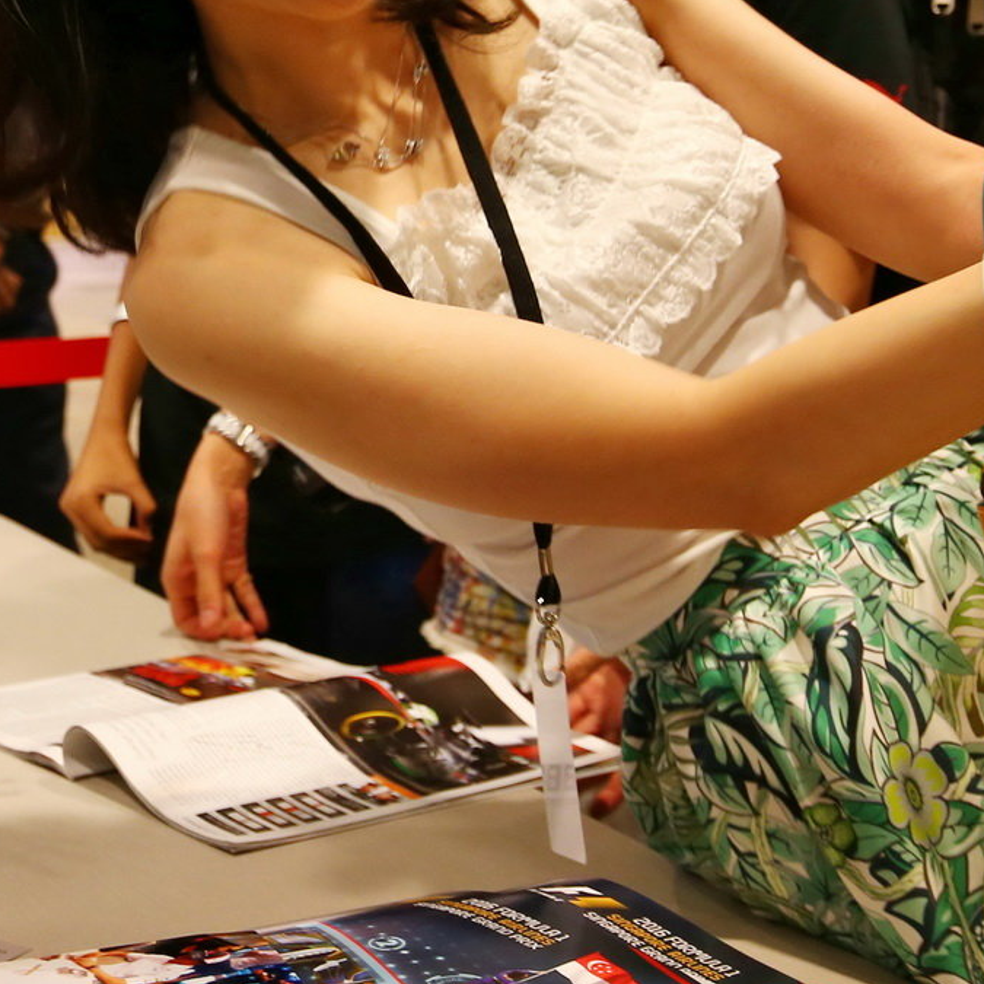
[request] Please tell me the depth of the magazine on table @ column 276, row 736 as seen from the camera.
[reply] 1.64 metres
